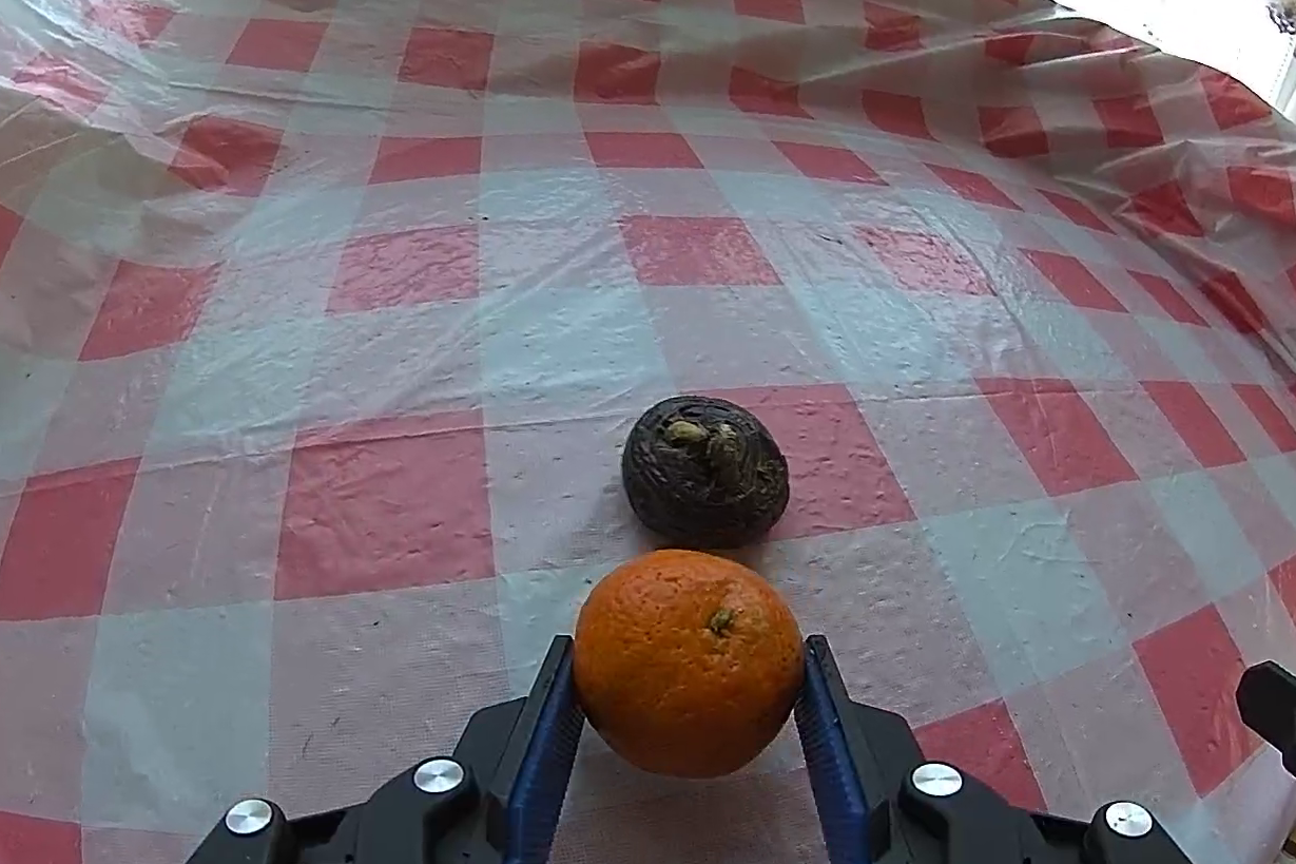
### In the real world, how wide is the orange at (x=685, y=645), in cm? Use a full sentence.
Edge to edge, the orange at (x=685, y=645) spans 3.8 centimeters.

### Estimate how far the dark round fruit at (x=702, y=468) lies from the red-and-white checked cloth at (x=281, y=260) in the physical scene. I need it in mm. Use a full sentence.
As the crow flies, the red-and-white checked cloth at (x=281, y=260) to the dark round fruit at (x=702, y=468) is 200 millimeters.

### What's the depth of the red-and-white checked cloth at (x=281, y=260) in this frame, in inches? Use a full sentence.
The camera sees the red-and-white checked cloth at (x=281, y=260) at a depth of 8.3 inches.

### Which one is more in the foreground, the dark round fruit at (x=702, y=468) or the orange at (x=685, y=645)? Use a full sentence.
Of the dark round fruit at (x=702, y=468) and the orange at (x=685, y=645), nearest the camera position is the orange.

